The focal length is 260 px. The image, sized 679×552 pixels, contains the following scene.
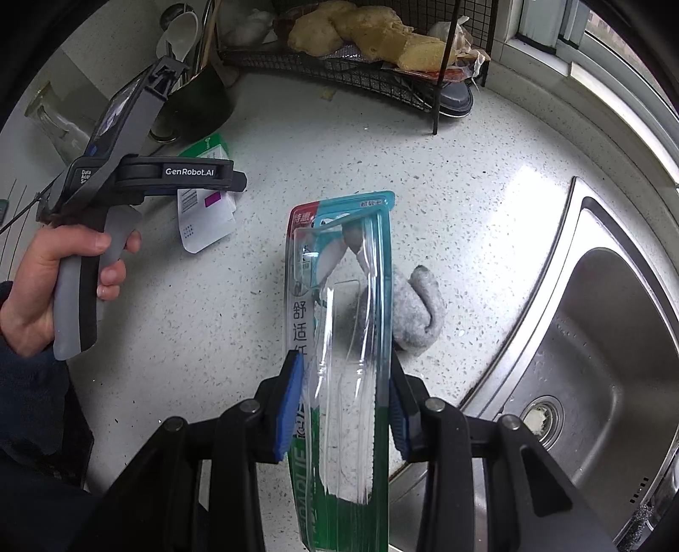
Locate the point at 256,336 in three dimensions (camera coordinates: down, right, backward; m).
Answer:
(0.035, -0.063, -0.181)

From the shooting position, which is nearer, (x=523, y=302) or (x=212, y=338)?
(x=523, y=302)

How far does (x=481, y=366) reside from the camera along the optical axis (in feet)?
0.50

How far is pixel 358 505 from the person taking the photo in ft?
0.29

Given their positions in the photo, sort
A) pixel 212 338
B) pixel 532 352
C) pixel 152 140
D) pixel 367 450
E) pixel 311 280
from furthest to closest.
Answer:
pixel 152 140
pixel 212 338
pixel 532 352
pixel 311 280
pixel 367 450

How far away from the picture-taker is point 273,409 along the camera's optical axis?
77 mm

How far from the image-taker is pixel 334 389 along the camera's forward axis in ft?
0.35

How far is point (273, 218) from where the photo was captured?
8.01 inches

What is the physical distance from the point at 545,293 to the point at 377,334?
153 millimetres

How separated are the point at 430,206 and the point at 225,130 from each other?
0.862ft

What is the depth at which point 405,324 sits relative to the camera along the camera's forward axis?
137 mm

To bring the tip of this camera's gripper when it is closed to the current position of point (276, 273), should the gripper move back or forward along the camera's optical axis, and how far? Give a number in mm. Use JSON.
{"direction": "forward", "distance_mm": 62}

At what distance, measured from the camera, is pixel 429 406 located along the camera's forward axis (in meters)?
0.08

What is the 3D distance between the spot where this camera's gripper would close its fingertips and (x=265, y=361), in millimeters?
75

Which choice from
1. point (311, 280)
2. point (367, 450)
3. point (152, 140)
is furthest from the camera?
point (152, 140)

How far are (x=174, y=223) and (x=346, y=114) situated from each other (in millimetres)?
215

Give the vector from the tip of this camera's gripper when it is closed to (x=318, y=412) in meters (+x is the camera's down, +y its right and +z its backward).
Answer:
(0.018, -0.012, 0.024)

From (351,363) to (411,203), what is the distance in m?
0.14

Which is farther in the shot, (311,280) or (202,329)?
(202,329)

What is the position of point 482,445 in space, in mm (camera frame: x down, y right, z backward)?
(49, 45, -62)

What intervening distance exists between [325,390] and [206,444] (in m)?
0.06

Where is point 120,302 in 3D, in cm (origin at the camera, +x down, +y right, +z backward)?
(1.5, -25.6, -21.6)

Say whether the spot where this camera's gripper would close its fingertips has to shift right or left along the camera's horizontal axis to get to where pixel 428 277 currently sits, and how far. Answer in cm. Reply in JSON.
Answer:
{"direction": "right", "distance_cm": 5.0}

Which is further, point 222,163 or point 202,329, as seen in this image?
point 202,329

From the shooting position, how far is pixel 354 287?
0.381 ft

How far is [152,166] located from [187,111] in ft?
0.56

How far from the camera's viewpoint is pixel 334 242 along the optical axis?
0.416 feet
